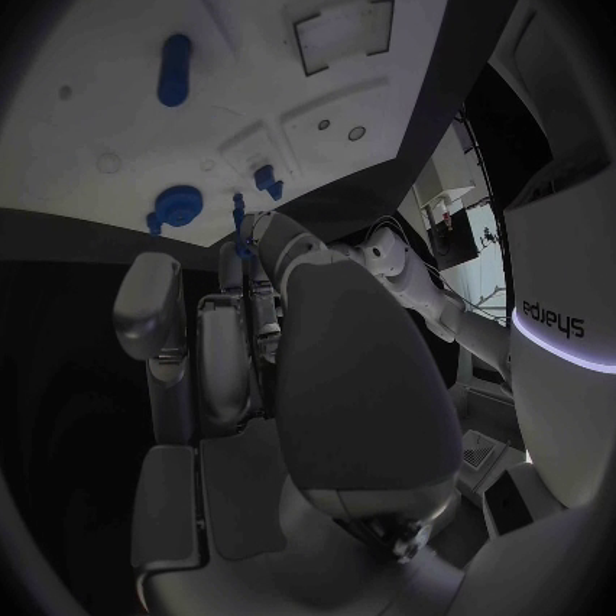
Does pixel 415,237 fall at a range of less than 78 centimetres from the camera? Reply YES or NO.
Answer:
NO.
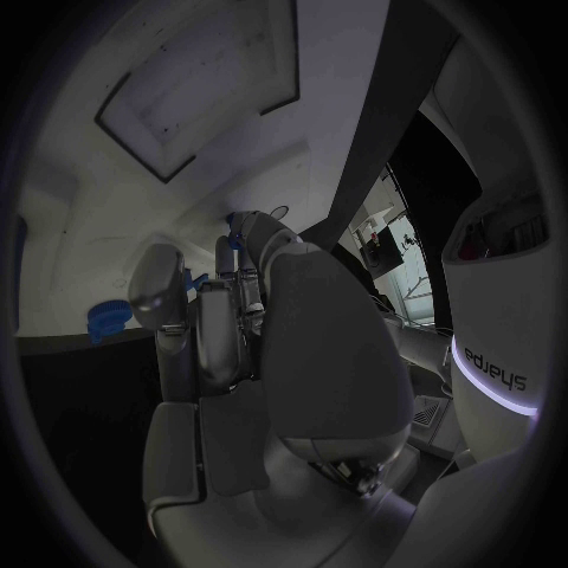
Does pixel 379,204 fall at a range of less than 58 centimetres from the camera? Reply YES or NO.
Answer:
NO.
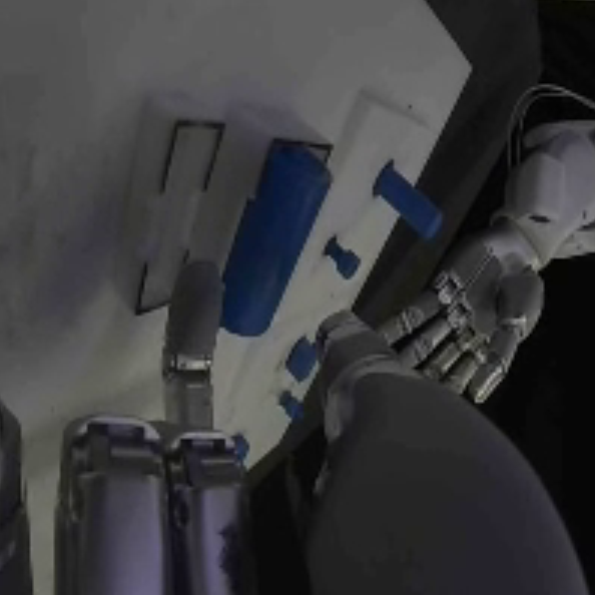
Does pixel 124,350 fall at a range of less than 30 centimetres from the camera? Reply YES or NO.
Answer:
YES.
